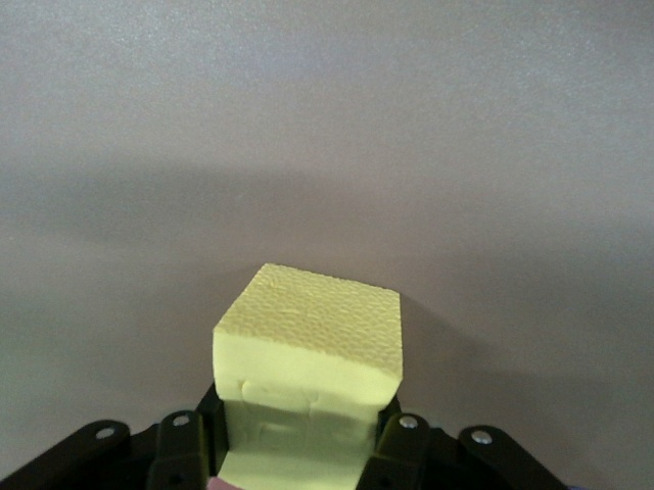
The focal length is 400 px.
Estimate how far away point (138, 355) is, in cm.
19.3
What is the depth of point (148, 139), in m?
0.163
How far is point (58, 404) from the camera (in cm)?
20.7
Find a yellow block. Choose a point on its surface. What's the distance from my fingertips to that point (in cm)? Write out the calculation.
Where the fingertips would meet: pixel (305, 399), depth ≈ 16.4 cm
Yellow block: pixel (308, 344), depth ≈ 12.0 cm
Ahead = object depth - fingertip depth = 12.0 - 16.4 = -4.4 cm
Right of the fingertips ≈ 0.4 cm
Down from the fingertips ≈ -3.3 cm
Total distance = √(ahead² + right² + down²) = √((-4.4)² + 0.4² + (-3.3)²) = 5.5 cm
